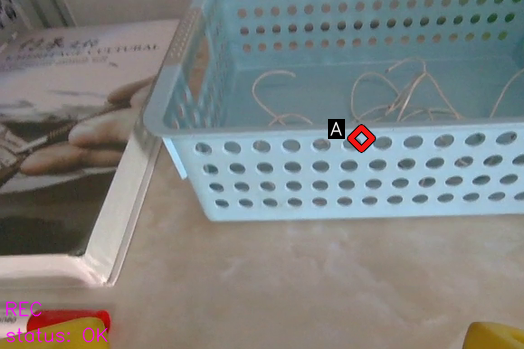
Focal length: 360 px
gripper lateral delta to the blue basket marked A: right 0.036 meters
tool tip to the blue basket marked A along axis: 0.097 meters
